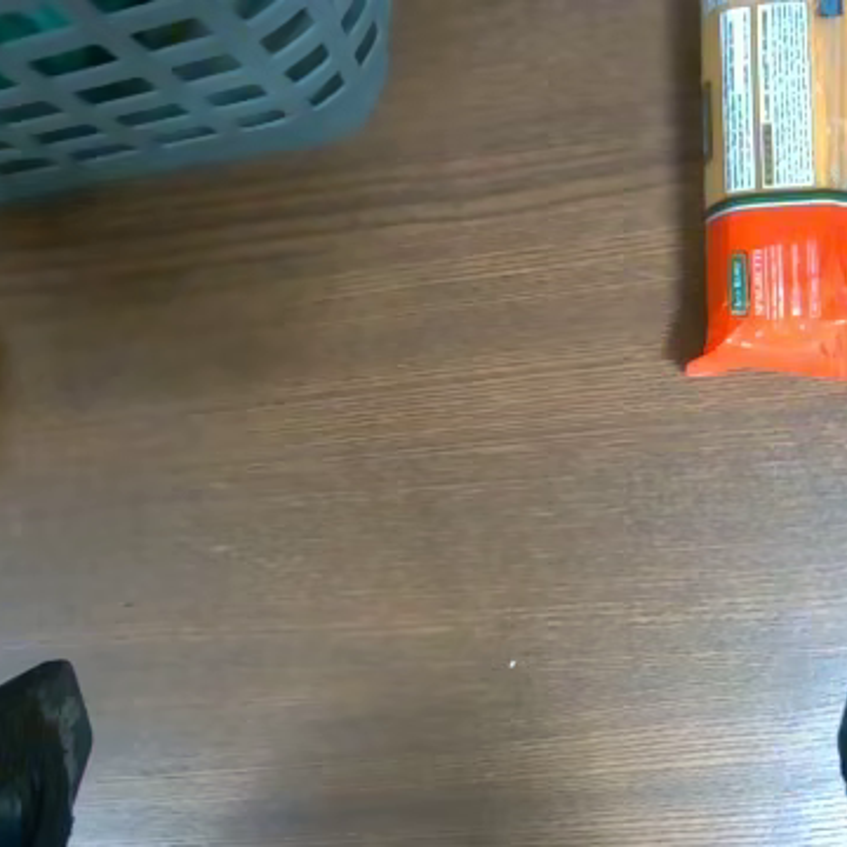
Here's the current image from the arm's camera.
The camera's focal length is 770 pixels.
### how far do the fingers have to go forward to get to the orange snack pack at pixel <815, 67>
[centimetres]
~25.3cm.

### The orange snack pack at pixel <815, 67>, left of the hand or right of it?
Right.

